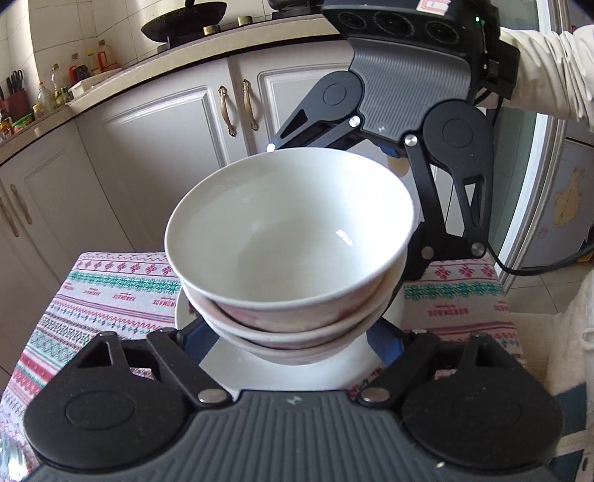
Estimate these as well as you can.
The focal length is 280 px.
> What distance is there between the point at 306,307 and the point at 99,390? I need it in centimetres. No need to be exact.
Estimated: 6 centimetres.
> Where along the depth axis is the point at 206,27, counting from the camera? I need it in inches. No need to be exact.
I'd estimate 22 inches.
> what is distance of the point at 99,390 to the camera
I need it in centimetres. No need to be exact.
5 centimetres, roughly.
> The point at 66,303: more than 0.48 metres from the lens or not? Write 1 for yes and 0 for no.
0
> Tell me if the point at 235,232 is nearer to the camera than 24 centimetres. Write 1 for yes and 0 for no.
1
